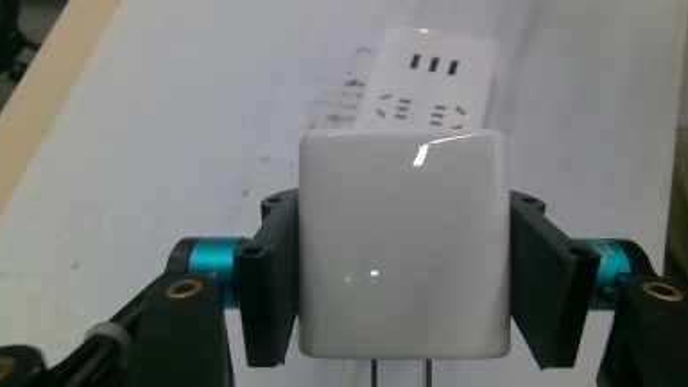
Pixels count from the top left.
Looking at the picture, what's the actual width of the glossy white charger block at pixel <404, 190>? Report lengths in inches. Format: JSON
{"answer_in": 1.9}
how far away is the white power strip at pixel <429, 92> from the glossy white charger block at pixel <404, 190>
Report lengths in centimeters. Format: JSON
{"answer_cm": 20.7}
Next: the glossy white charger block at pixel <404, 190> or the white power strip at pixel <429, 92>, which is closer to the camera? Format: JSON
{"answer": "glossy white charger block"}
